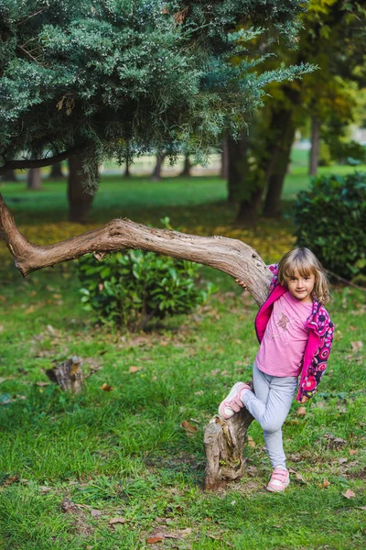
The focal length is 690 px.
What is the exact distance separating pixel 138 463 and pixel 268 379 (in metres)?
1.06

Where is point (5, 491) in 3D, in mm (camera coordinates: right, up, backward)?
(-1024, -1252, -3996)

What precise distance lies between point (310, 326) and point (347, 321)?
418 centimetres

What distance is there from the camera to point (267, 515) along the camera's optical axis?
147 inches

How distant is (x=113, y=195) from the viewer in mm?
28188

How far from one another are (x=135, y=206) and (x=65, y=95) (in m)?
19.0

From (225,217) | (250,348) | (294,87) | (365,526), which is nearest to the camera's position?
(365,526)

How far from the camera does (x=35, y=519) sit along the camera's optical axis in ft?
12.2

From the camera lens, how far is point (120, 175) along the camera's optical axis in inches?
1850

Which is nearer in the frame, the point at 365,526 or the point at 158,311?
the point at 365,526

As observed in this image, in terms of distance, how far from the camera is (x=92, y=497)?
403cm

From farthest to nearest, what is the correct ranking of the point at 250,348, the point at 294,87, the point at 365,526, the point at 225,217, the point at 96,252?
the point at 225,217 → the point at 294,87 → the point at 250,348 → the point at 96,252 → the point at 365,526

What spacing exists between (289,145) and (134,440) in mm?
11972

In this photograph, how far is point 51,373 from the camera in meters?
5.85

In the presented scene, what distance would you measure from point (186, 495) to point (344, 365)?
243cm

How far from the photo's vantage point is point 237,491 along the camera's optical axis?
13.3ft

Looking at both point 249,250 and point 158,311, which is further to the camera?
point 158,311

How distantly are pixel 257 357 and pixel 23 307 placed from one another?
604 cm

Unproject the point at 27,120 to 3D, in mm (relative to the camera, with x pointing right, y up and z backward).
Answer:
(-870, 865, -3875)

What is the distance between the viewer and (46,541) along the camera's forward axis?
3508 millimetres

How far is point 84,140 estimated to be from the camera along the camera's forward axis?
162 inches

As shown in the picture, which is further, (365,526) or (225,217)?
(225,217)

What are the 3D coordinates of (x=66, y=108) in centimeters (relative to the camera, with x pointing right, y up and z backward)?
(-65, 92, -382)
